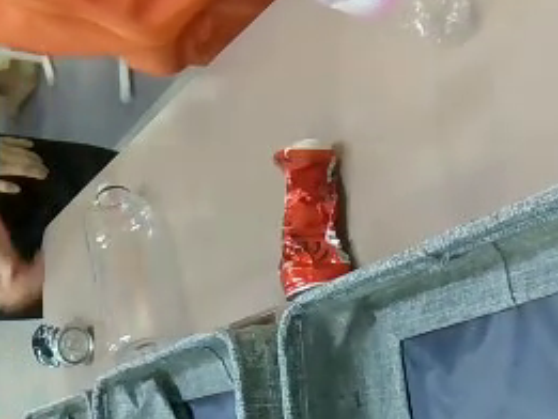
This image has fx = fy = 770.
Q: Please report the distance between the lens and pixel (x=140, y=174).
A: Roughly 95.5 cm
Q: Of pixel (x=505, y=270) and pixel (x=323, y=264), which one is farther from the camera?
A: Pixel (x=323, y=264)
Q: Which is closest to the camera between pixel (x=304, y=142) and pixel (x=458, y=405)?
A: Pixel (x=458, y=405)
Q: Pixel (x=505, y=270) is how far from pixel (x=298, y=383)?
A: Roughly 16.0 cm
Q: How far do you reckon pixel (x=323, y=264) is from pixel (x=430, y=9)?
A: Roughly 20.9 cm
Q: Range to pixel (x=298, y=383)?
A: Roughly 51.3 cm
Q: Please verify whether the lens is less than 40 cm from pixel (x=430, y=9).
A: No
